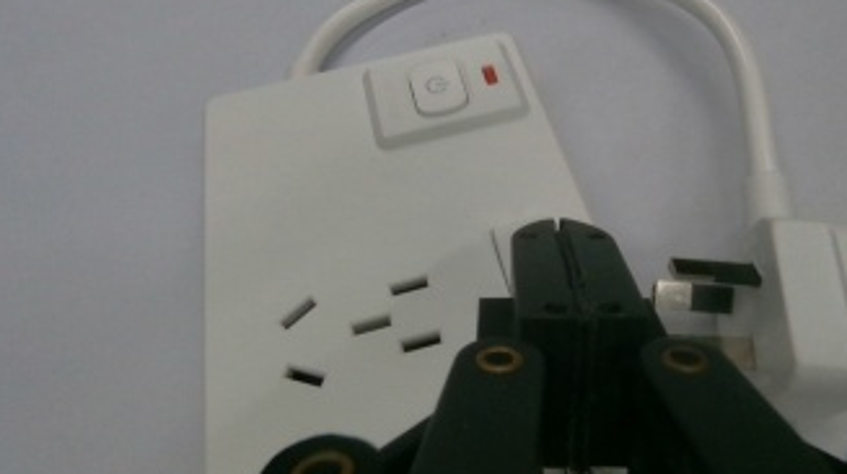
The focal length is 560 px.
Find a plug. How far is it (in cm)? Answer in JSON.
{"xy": [804, 312], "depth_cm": 10.2}
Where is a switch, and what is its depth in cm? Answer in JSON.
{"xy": [439, 89], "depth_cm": 14.2}
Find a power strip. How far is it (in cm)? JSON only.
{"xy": [384, 161], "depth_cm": 13.5}
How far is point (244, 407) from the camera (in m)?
0.107
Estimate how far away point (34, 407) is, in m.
0.134
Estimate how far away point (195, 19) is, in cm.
20.2
